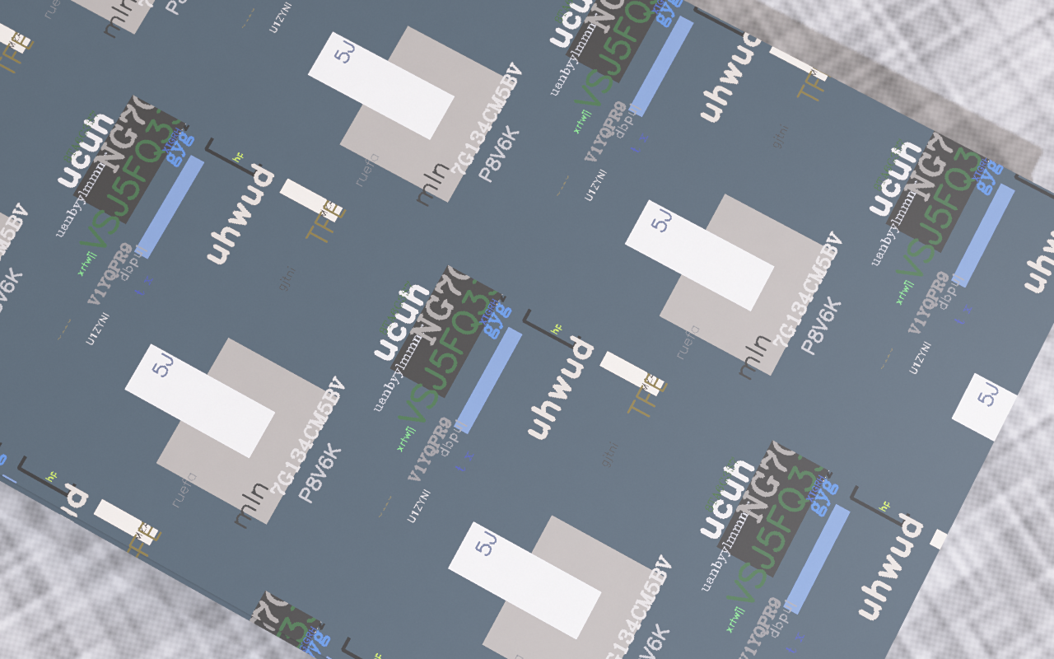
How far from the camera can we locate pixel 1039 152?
266 mm

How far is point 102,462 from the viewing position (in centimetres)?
23.7

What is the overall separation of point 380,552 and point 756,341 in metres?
0.068

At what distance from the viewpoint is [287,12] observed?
9.69 inches

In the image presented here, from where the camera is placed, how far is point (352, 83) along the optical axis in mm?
245

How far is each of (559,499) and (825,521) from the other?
4.2cm

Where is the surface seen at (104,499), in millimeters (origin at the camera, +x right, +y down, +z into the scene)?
(-66, 27, 236)

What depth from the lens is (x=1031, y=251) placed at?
241mm

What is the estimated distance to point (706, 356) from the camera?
0.239 metres

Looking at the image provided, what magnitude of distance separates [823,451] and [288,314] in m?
0.087

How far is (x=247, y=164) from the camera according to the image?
243mm

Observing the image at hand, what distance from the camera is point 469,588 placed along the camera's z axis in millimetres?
234

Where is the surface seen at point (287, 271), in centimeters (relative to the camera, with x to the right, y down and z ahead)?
(-3.8, -0.9, 24.1)

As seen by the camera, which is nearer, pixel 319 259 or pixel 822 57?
pixel 319 259

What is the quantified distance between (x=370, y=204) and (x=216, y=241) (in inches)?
1.00

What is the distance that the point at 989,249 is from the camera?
24.1 cm

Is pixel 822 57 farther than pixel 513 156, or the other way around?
pixel 822 57

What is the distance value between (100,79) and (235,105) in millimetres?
22

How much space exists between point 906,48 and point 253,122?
115mm

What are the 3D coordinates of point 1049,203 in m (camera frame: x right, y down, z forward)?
(0.084, -0.020, 0.242)
